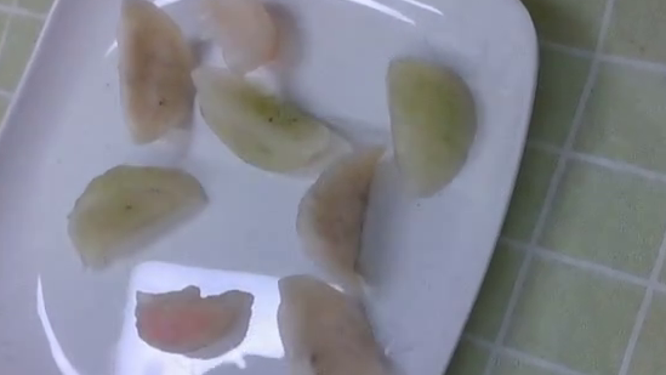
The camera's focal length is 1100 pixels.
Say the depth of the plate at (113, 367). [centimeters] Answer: Its depth is about 47.4 cm.
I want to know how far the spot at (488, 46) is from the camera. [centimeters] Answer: It's about 42.4 cm away.
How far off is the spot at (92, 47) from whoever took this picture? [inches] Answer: Close to 20.7 in.
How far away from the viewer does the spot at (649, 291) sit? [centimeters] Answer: Approximately 38.4 cm.
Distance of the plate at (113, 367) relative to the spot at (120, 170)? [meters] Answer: Looks like 0.082 m.
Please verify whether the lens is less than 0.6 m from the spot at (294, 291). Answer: Yes.
